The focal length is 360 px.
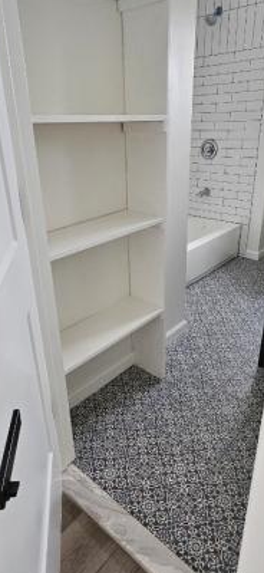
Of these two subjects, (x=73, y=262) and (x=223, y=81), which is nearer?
(x=73, y=262)

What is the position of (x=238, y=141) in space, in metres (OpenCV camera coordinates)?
(0.96, -1.30, 3.16)

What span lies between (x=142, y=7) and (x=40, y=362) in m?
1.35

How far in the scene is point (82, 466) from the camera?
149 cm

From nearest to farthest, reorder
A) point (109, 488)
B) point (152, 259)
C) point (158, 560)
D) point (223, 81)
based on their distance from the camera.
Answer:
point (158, 560)
point (109, 488)
point (152, 259)
point (223, 81)

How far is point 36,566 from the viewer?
2.72 feet

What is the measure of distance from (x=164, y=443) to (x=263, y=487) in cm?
119

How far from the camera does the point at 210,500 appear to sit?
1347 mm

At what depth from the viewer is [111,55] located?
1.43 metres

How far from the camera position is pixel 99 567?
1161 millimetres

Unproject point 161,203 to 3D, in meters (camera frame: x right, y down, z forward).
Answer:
(0.13, -0.37, 1.58)

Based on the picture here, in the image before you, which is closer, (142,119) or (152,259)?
(142,119)

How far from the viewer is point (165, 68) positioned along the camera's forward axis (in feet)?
4.45

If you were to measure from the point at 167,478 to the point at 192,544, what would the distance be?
25 cm

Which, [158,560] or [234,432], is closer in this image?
[158,560]

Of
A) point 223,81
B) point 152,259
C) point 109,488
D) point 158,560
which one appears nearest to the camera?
point 158,560

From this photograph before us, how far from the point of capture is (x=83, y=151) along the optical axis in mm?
1444

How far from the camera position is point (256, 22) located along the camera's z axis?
9.05 ft

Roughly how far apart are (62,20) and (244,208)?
8.18 feet

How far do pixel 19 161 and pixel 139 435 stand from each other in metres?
1.25

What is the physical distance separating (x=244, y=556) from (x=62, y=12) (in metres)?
1.56

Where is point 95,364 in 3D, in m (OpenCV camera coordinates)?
(-0.18, 0.39, 1.83)

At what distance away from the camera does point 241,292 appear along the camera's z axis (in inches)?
111
